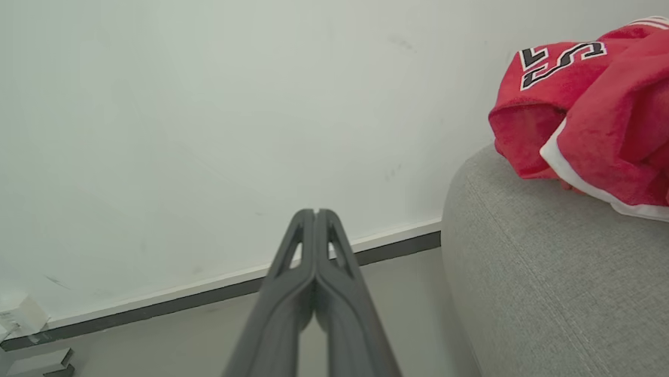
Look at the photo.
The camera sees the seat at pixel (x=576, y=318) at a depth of 24.0 cm.
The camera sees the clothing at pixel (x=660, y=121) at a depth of 20.4 cm.
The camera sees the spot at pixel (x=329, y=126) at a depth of 65.8 cm.
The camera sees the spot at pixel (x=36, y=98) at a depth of 62.3 cm.
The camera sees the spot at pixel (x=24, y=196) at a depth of 71.8 cm.
